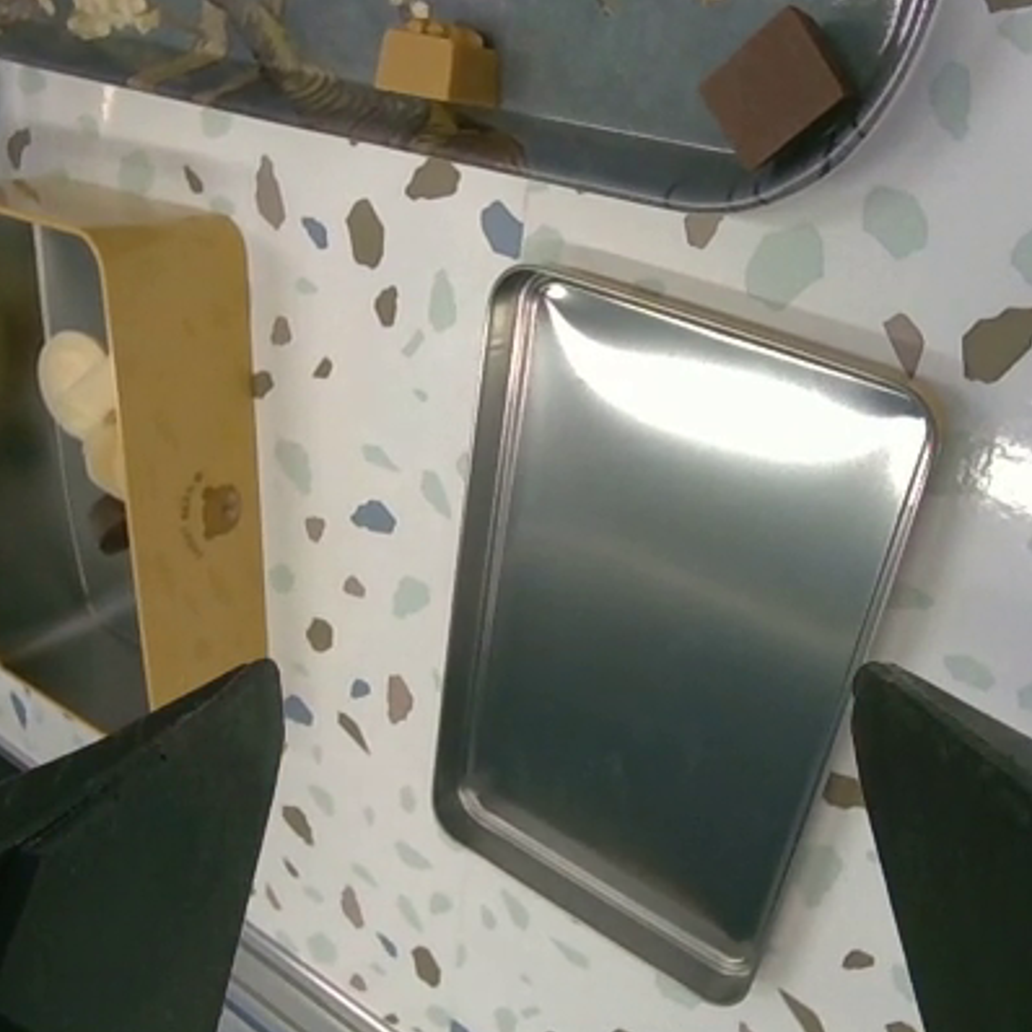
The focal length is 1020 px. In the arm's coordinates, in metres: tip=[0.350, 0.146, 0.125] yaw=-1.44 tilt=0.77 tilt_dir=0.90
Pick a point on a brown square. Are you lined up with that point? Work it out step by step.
Brown square: pixel (776, 86)
Spot straight below the gripper: (842, 501)
Error right in the image ≈ -0.012 m
Error up in the image ≈ 0.086 m
Image right, in the arm's axes = (cos(yaw), sin(yaw)) = (cos(-1.44), sin(-1.44)) = (0.130, -0.991)
Image up, in the arm's axes = (-sin(yaw), cos(yaw)) = (0.991, 0.130)
Move = error right × image right + error up × image up = -0.012 × (0.130, -0.991) + 0.086 × (0.991, 0.130) = (0.084, 0.023) m
New position = tip + move = (0.350, 0.146) + (0.084, 0.023) = (0.434, 0.169) m
Length of the move = √(0.084² + 0.023²) = 0.087 m
Lined up (within 0.02 m)? 0.087 ≥ 0.02, so no
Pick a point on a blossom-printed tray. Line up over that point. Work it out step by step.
Blossom-printed tray: pixel (263, 22)
Spot straight below the gripper: (842, 501)
Error right in the image ≈ -0.174 m
Error up in the image ≈ 0.113 m
Image right, in the arm's axes = (cos(yaw), sin(yaw)) = (cos(-1.44), sin(-1.44)) = (0.130, -0.991)
Image up, in the arm's axes = (-sin(yaw), cos(yaw)) = (0.991, 0.130)
Move = error right × image right + error up × image up = -0.174 × (0.130, -0.991) + 0.113 × (0.991, 0.130) = (0.089, 0.187) m
New position = tip + move = (0.350, 0.146) + (0.089, 0.187) = (0.439, 0.333) m
Length of the move = √(0.089² + 0.187²) = 0.207 m
Lined up to begin with (within 0.02 m)? 0.207 ≥ 0.02, so no
